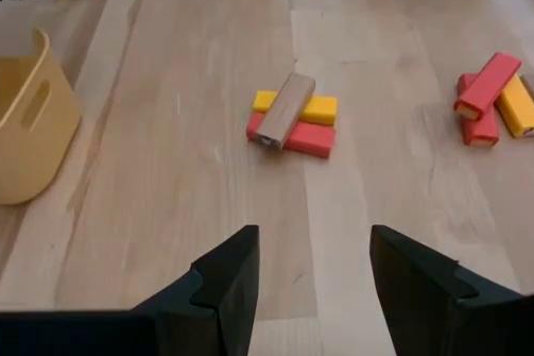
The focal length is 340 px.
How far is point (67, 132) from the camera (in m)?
0.309
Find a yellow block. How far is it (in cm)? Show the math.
Position in the image: (522, 116)
Opposite edges: (505, 88), (533, 135)
Apparent size = √((533 − 505)² + (135 − 88)²) = 55 px
True size ≈ 4.8 cm
Depth = focal length × true size ÷ apparent size = 340 × 4.8 ÷ 55 = 29.7 cm
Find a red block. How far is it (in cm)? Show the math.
Position in the image: (476, 100)
Opposite edges: (476, 76), (498, 96)
Apparent size = √((498 − 476)² + (96 − 76)²) = 30 px
True size ≈ 2.5 cm
Depth = focal length × true size ÷ apparent size = 340 × 2.5 ÷ 30 = 28.3 cm
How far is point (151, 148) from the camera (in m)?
0.313
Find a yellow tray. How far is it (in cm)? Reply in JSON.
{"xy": [5, 119], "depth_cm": 23.1}
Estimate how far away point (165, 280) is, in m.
0.249
